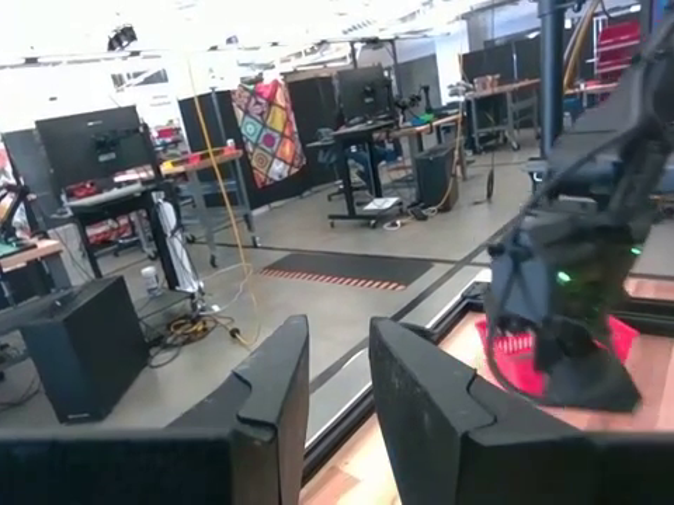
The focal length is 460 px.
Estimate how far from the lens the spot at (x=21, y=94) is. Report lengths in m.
It's roughly 4.02 m from the lens.

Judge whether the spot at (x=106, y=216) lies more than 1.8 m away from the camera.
Yes.

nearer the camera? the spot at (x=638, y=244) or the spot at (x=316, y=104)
Should be the spot at (x=638, y=244).

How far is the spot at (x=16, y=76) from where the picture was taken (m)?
Estimated at 3.99 m.

